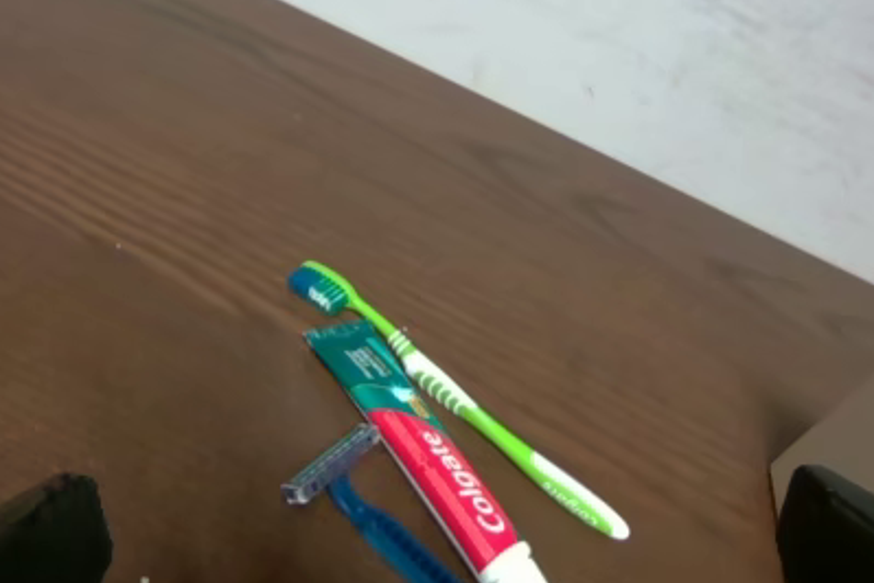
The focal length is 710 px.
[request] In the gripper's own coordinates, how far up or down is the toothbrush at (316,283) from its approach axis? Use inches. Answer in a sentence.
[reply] You'd move 3.4 inches down.
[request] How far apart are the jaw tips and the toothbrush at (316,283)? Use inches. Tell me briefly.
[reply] Looks like 9.6 inches.
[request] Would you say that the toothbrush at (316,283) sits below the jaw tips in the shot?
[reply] No.
